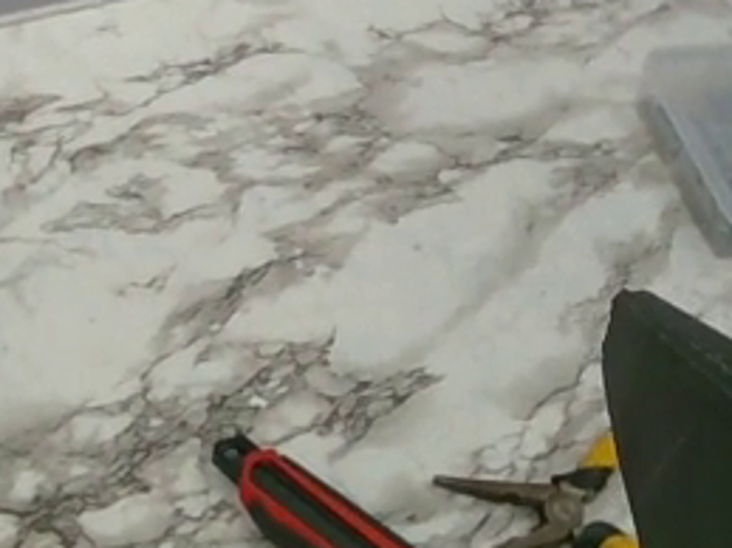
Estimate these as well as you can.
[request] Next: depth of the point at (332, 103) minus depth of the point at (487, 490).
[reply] ~149 mm.
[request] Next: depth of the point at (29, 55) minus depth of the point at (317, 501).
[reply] ~169 mm.
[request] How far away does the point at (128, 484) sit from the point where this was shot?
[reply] ~500 mm.
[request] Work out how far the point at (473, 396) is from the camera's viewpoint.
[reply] ~554 mm.
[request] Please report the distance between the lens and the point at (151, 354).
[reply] ~543 mm.
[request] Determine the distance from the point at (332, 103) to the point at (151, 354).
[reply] ~207 mm.
